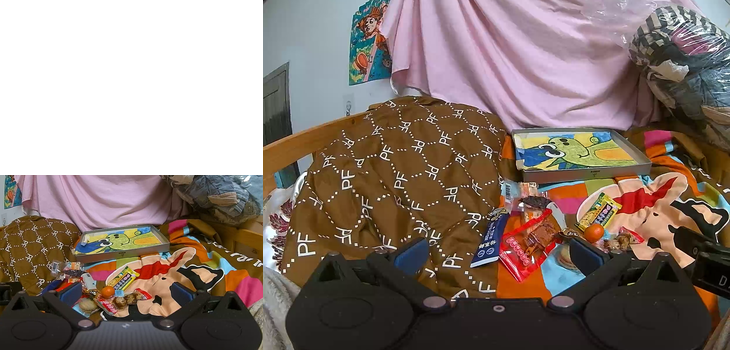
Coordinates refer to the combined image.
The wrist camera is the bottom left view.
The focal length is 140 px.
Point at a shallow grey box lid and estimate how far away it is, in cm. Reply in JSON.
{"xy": [125, 253], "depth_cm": 49.1}
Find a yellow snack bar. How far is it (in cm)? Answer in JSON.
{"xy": [124, 278], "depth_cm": 43.0}
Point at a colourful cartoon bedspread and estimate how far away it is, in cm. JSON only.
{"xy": [191, 278], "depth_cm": 31.8}
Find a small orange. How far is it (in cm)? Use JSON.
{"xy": [108, 291], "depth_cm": 35.2}
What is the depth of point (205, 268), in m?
0.326
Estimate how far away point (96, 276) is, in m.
0.440
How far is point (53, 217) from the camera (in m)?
0.664
